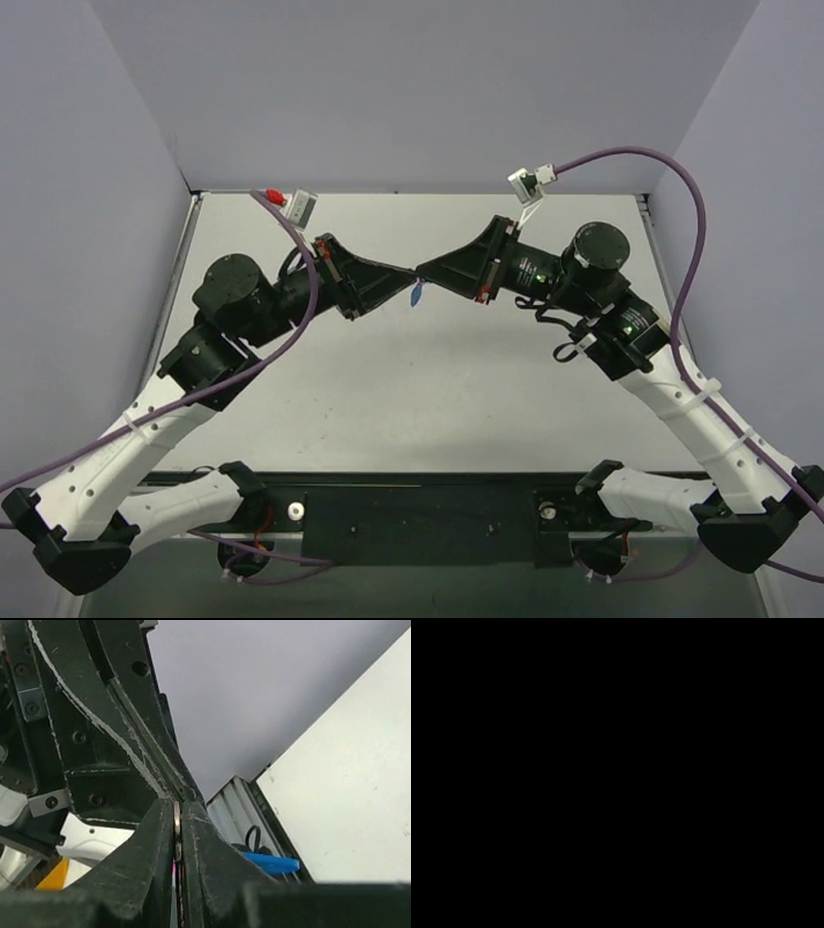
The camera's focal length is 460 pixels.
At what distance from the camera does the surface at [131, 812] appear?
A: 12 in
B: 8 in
B
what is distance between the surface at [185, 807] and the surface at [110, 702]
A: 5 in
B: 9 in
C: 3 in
C
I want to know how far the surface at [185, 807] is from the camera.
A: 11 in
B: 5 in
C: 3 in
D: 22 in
B
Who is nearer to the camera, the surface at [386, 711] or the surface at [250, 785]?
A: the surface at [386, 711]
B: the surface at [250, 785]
A
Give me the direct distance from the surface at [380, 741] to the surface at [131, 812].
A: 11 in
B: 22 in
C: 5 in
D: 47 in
B
